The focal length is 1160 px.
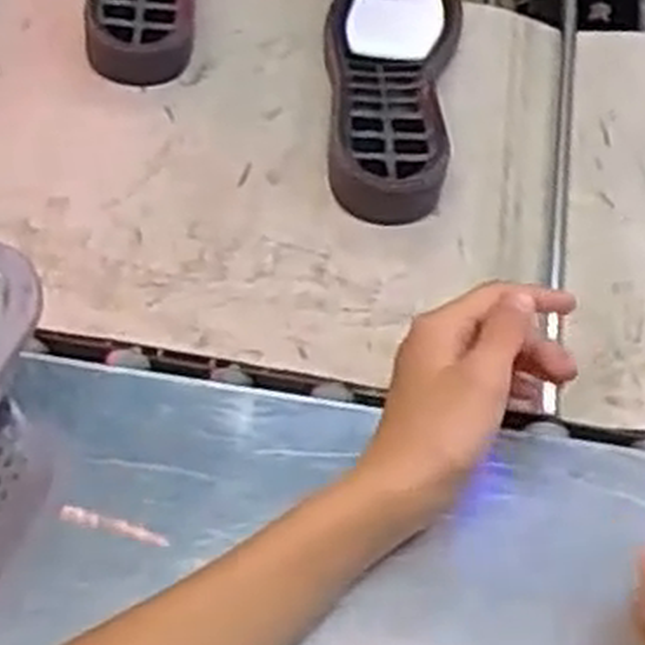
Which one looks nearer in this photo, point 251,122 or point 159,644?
point 159,644

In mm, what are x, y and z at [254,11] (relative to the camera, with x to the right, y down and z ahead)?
(-48, -220, 810)

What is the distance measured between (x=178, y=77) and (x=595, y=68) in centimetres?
29.7

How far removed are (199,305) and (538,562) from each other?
23.7 centimetres

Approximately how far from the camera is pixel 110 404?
1.944 feet

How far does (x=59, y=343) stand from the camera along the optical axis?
622 mm

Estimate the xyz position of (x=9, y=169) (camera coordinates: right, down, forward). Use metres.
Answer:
(-0.193, -0.095, 0.712)

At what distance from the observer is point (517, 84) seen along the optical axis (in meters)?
0.799

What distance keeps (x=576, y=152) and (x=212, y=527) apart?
371mm

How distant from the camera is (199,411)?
1.942 ft

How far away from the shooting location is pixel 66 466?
575 mm

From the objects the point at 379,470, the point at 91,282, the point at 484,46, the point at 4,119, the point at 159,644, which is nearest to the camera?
the point at 159,644

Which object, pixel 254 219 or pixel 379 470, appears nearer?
pixel 379 470

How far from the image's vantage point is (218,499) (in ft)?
1.858

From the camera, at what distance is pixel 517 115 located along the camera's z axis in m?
0.780

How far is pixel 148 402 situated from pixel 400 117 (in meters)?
0.260

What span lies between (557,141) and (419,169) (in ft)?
0.419

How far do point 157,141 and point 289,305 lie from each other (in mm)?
155

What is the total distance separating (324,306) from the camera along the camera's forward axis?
2.195ft

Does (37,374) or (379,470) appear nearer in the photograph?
(379,470)

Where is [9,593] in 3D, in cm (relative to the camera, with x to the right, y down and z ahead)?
(-14.9, 12.9, 55.7)

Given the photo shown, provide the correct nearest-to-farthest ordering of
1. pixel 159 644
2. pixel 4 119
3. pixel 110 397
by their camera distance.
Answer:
pixel 159 644, pixel 110 397, pixel 4 119

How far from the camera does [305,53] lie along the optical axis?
78.5cm
